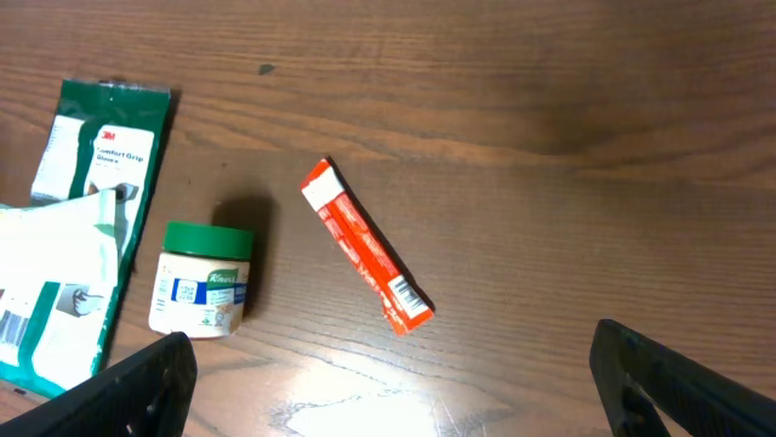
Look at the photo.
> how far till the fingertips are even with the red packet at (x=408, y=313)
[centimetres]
17.1 cm in the pointing direction.
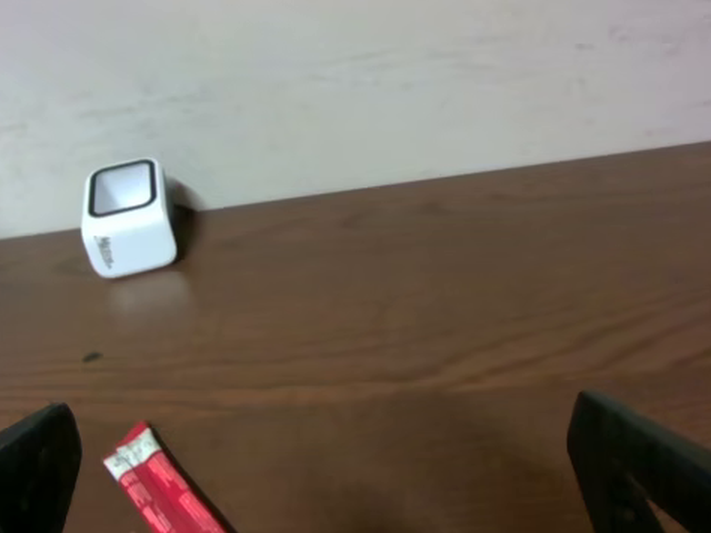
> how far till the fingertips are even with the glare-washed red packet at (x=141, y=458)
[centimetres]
14.5 cm in the pointing direction.
